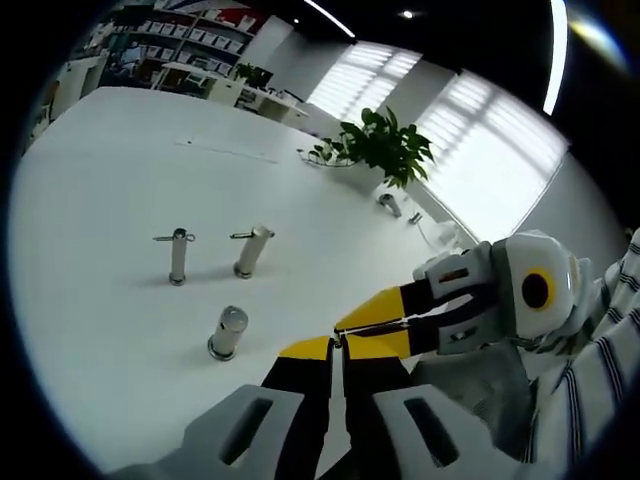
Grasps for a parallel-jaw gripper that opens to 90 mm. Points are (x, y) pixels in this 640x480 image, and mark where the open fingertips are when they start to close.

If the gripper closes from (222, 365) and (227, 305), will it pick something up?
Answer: Yes

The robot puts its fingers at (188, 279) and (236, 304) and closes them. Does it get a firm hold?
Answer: No

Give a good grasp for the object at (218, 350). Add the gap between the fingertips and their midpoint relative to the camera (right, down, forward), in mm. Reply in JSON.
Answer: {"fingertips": [[205, 324], [249, 344]], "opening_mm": 38, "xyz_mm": [-82, 70, 139]}

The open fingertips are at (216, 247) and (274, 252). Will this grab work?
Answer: Yes

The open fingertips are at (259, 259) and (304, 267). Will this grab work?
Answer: No

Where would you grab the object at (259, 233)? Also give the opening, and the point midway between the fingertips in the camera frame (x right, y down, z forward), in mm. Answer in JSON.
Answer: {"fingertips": [[238, 232], [264, 271]], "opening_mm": 58, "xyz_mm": [-90, 7, 217]}

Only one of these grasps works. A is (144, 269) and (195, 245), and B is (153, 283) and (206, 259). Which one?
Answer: A

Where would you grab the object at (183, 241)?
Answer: [[152, 274], [189, 241]]

